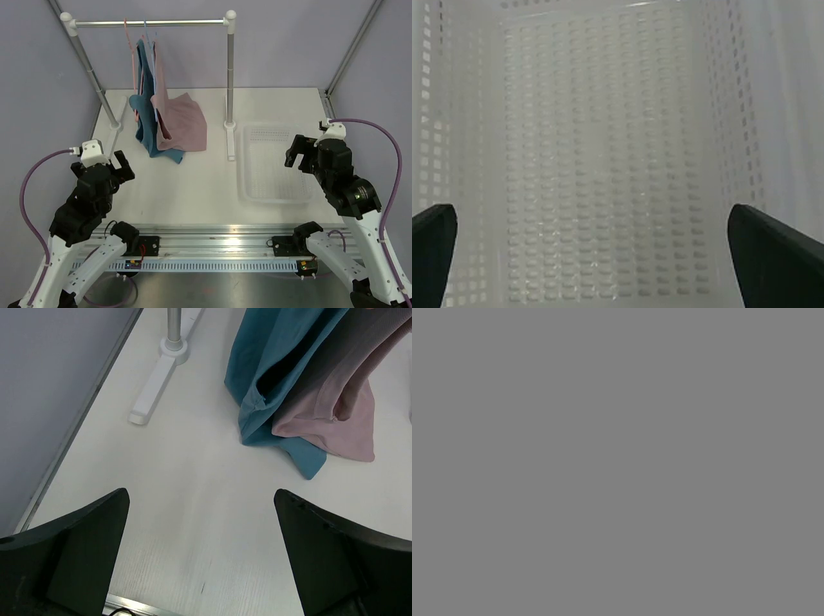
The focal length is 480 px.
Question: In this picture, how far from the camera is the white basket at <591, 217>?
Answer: 0.415 m

